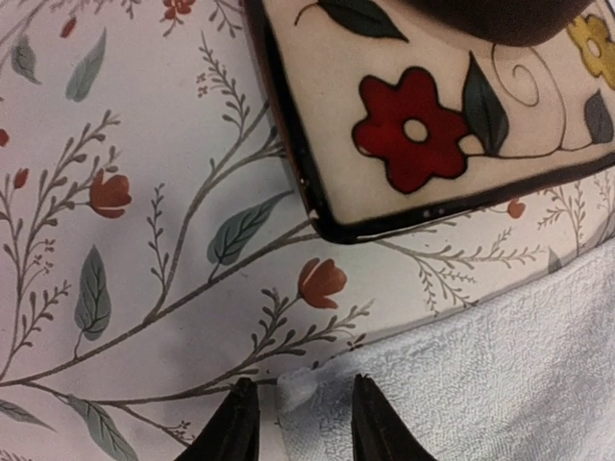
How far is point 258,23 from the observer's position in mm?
82

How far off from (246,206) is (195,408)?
0.227ft

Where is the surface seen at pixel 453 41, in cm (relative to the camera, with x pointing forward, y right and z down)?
(9.7, 5.4, -6.7)

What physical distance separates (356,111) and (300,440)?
0.349 ft

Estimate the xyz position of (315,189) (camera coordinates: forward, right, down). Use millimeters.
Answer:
(81, 3, -9)

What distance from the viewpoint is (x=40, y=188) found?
3.55 inches

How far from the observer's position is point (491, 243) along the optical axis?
0.106m

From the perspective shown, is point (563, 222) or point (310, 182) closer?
point (310, 182)

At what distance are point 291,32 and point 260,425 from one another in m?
0.124

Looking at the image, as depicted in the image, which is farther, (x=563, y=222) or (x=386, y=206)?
(x=563, y=222)

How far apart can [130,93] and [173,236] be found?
2.06 inches

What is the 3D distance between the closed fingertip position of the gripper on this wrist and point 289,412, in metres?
0.011

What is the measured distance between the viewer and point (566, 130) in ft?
0.314

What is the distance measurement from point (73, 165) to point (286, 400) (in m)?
0.106

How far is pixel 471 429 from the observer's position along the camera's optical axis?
103 mm

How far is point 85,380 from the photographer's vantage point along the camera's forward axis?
89 millimetres

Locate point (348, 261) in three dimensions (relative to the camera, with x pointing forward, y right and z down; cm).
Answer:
(10.0, 1.4, 1.1)

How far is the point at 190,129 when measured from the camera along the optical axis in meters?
0.097

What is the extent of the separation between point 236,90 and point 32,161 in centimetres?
8.1

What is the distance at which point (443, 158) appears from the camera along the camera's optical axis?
0.089m

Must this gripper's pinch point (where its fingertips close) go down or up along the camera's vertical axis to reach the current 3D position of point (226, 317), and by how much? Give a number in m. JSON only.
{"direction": "up", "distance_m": 0.024}

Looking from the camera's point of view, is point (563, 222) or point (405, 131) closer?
point (405, 131)

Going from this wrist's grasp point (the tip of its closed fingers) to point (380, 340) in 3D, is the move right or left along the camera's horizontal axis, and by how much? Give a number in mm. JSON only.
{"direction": "right", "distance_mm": 24}

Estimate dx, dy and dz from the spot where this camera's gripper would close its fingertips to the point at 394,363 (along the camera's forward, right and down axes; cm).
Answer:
(0.6, 3.0, -0.6)

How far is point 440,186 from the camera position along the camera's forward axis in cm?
8.6
